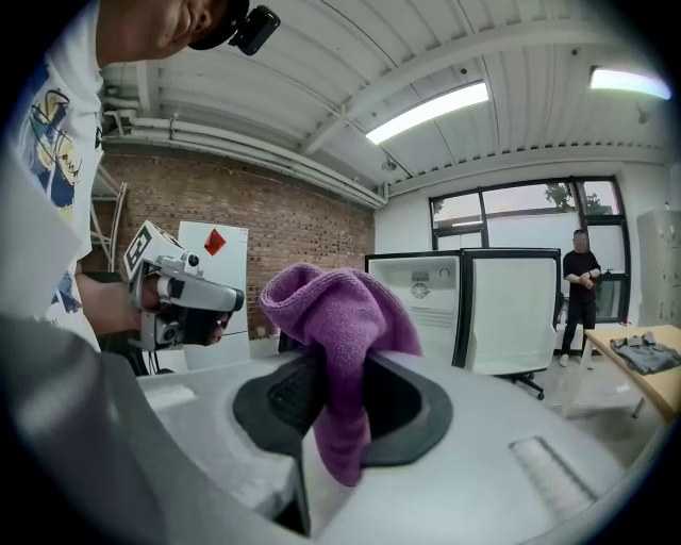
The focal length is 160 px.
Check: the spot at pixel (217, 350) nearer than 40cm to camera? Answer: No.
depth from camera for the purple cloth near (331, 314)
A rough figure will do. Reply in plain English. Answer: In camera coordinates, the purple cloth near (331, 314) has a depth of 10cm.
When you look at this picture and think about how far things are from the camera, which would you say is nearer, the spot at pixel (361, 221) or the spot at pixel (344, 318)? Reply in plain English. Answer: Between the spot at pixel (344, 318) and the spot at pixel (361, 221), the nearer to the camera turns out to be the spot at pixel (344, 318).
